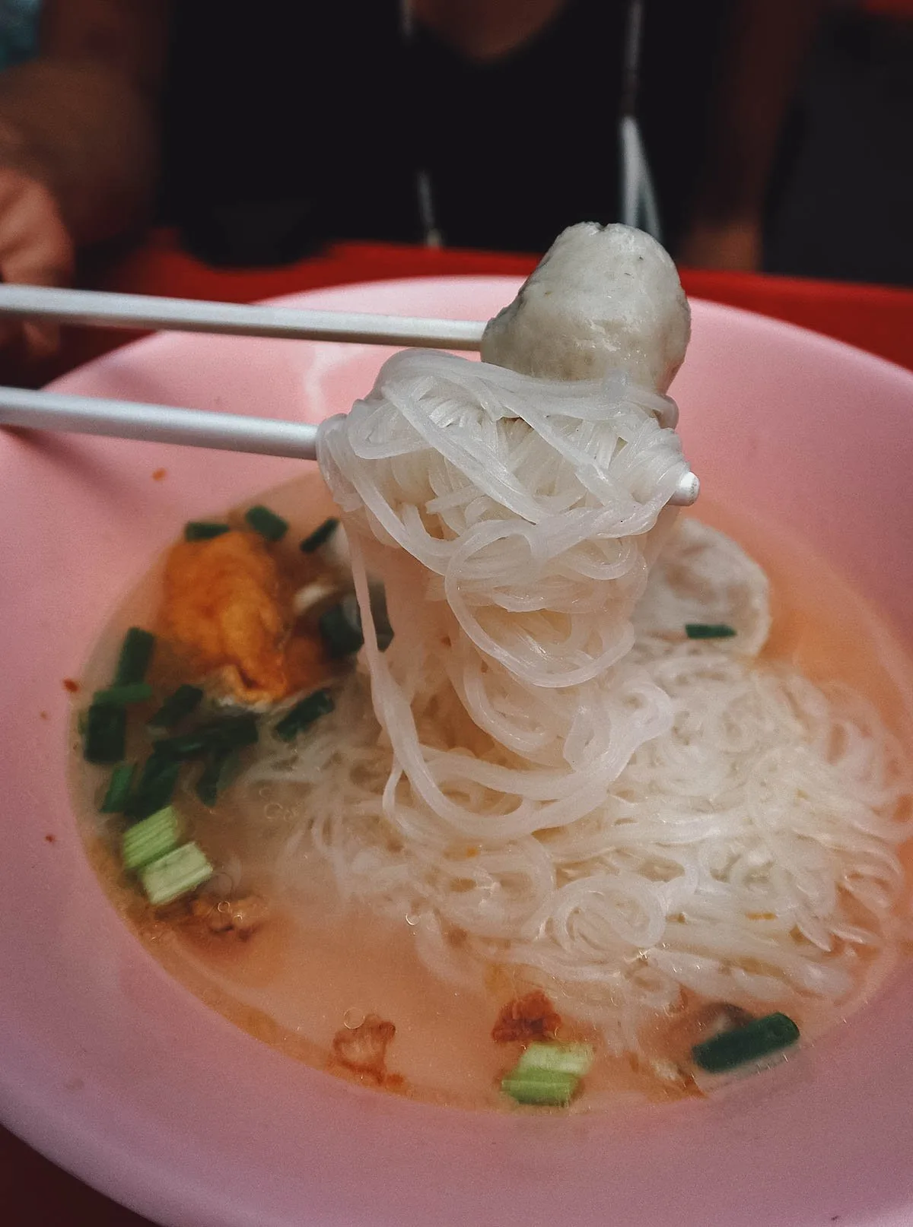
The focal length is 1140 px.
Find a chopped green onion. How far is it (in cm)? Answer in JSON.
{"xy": [746, 1043], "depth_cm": 18.2}
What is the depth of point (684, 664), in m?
0.24
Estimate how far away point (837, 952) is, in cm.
19.8
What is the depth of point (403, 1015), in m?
0.19
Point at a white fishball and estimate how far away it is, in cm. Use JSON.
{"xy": [595, 311], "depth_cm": 18.1}
